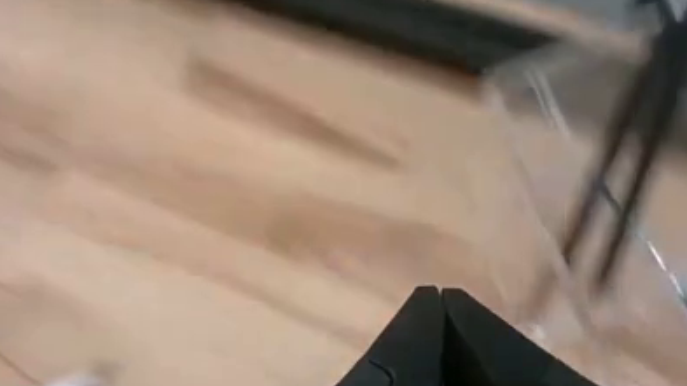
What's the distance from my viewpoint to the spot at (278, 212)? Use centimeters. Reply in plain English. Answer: In camera coordinates, the spot at (278, 212) has a depth of 22.0 cm.
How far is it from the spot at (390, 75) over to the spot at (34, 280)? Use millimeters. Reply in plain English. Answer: Straight-line distance, the spot at (390, 75) to the spot at (34, 280): 160 mm.
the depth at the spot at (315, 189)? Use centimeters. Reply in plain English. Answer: Seen from the camera, the spot at (315, 189) lies at a depth of 22.1 cm.
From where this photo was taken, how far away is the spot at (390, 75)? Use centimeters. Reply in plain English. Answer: In camera coordinates, the spot at (390, 75) has a depth of 23.4 cm.
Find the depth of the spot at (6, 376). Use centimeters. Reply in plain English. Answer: The depth of the spot at (6, 376) is 21.1 cm.
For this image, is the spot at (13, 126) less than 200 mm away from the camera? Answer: nope
